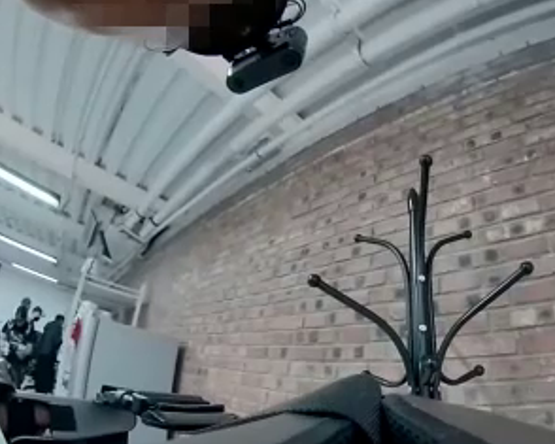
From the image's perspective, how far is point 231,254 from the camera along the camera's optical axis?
1.765 metres

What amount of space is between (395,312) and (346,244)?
0.349m

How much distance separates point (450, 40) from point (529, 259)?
913mm

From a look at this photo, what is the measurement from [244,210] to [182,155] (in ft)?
1.739

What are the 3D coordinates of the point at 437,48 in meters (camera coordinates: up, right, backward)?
(0.723, 0.577, -0.935)

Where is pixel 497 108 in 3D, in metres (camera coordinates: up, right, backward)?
(0.424, 0.718, -0.758)

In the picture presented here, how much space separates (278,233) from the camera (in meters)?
1.444

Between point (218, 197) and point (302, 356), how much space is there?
1588mm

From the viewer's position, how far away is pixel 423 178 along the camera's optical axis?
40.7cm

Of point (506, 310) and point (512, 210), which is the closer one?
point (506, 310)

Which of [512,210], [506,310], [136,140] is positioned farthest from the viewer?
[136,140]

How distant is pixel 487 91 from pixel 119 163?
10.052 feet

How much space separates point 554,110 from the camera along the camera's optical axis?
58.4 cm

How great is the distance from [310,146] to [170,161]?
153.5cm

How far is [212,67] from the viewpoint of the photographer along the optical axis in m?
1.571

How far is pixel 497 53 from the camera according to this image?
33.97 inches

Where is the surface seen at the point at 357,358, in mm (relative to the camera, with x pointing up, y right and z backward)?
(-414, 224, -783)

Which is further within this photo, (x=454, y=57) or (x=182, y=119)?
(x=182, y=119)

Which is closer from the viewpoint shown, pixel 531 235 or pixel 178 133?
pixel 531 235

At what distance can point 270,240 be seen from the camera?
4.829ft

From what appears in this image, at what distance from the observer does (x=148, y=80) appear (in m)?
1.938

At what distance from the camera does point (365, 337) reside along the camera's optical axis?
2.613ft

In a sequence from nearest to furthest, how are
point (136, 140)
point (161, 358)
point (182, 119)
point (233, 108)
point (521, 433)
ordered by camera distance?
point (521, 433) < point (233, 108) < point (161, 358) < point (182, 119) < point (136, 140)
